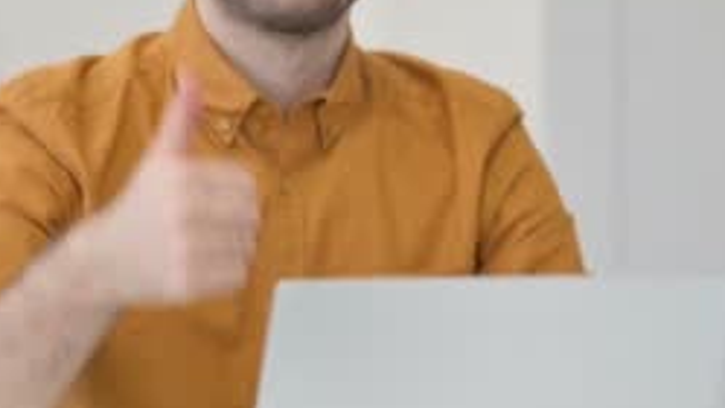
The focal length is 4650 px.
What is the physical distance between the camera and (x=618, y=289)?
3.03 meters

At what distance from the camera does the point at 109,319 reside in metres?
3.29

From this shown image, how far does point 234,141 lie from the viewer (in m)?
3.96

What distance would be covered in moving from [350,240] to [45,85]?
297mm

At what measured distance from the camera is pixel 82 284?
10.2 feet

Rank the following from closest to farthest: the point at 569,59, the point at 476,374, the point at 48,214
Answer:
the point at 476,374 → the point at 48,214 → the point at 569,59

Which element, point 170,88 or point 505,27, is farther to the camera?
point 505,27

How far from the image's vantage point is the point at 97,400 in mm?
3828

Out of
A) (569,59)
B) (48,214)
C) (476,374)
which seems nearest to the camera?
(476,374)

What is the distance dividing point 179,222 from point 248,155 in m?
1.13

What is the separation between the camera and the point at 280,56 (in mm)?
3964

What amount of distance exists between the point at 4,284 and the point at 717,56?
2.42 meters

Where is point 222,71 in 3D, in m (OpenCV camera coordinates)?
(-0.12, -0.11, 3.97)

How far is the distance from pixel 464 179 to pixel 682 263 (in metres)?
1.87

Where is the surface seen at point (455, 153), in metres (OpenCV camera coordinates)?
(0.08, -0.05, 4.12)

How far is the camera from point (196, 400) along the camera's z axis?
3837 millimetres

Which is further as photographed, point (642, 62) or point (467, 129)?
point (642, 62)

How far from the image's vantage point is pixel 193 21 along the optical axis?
4013 millimetres

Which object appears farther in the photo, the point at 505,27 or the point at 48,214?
the point at 505,27

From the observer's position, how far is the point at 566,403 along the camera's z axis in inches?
120

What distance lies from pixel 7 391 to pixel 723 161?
106 inches

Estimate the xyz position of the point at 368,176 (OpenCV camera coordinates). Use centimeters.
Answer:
(1, -2, 401)

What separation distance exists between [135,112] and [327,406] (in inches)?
42.6
